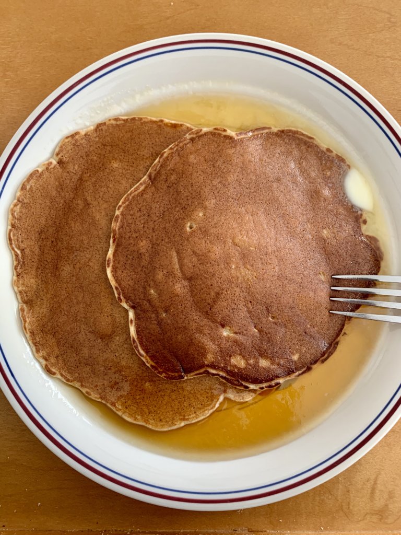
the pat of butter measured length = 2.5 centimetres
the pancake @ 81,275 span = 15.2 centimetres
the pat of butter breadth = 1.4 centimetres
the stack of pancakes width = 19.1 centimetres
